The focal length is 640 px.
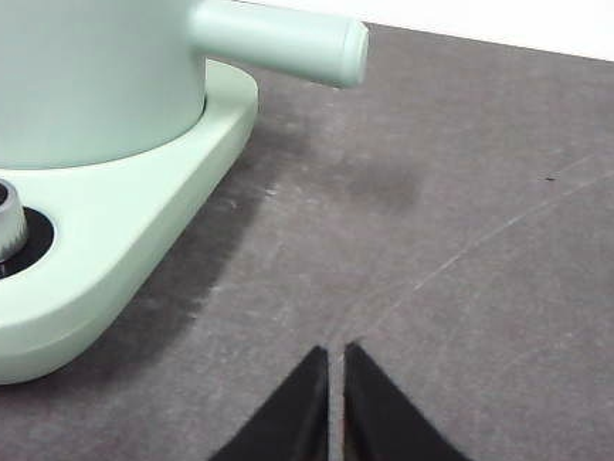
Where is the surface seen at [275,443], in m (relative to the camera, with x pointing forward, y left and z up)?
(0.086, 0.004, -0.028)

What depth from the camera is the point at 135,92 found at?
0.29 meters

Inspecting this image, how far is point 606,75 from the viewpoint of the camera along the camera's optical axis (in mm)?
618

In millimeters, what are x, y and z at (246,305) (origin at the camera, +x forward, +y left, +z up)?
(307, 29, -36)

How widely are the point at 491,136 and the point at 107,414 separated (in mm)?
348

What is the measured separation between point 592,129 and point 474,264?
0.772 ft

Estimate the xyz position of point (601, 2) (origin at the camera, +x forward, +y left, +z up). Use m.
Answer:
(0.629, -0.296, 0.230)

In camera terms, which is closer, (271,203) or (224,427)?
(224,427)

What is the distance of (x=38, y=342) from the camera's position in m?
0.22

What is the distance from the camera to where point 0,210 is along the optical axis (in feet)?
0.76

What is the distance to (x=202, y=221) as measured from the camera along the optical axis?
1.179 ft

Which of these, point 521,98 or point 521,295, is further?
point 521,98

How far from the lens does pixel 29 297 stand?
22.2 cm

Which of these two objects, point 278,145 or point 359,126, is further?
point 359,126

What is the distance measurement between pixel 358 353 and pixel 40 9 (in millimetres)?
205

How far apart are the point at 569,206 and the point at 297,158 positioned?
18.1 cm

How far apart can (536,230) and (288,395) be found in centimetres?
31.4

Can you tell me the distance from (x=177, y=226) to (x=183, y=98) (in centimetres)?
6.6

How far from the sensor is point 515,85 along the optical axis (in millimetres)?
577

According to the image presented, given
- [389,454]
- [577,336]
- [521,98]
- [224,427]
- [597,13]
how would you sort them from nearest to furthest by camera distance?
[389,454] → [224,427] → [577,336] → [521,98] → [597,13]

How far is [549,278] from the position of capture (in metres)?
0.34

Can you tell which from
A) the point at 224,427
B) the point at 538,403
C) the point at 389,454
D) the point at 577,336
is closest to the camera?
the point at 389,454

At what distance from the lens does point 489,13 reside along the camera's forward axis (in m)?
0.66
